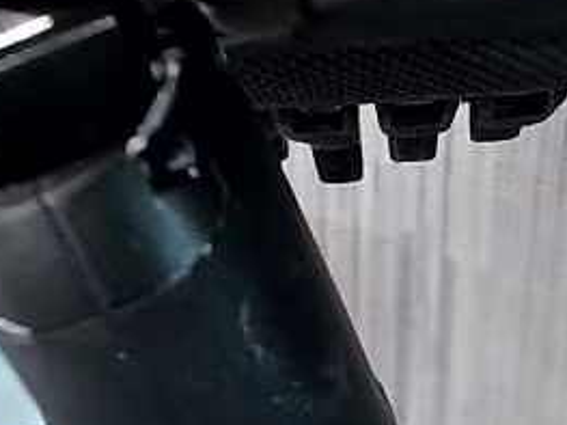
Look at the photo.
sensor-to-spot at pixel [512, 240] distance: 83 centimetres
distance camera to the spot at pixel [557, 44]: 7 centimetres
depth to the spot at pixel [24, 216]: 5 centimetres
